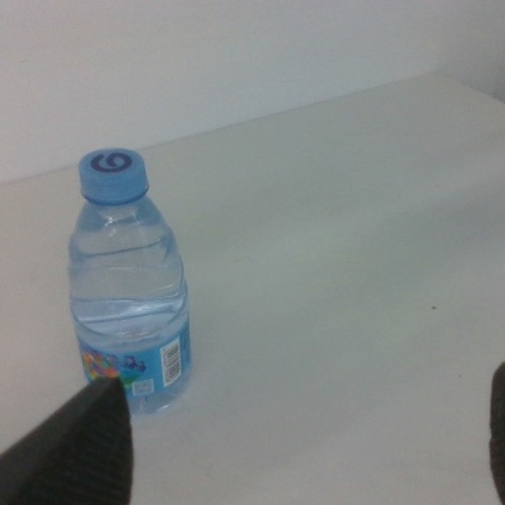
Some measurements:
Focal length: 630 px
Query: the bottle how wide
A) 1.2 inches
B) 2.4 inches
Result: B
Query: So how far away from us is the bottle in this picture?
A) 12.9 inches
B) 8.8 inches
C) 6.0 inches
D) 19.0 inches
Result: A
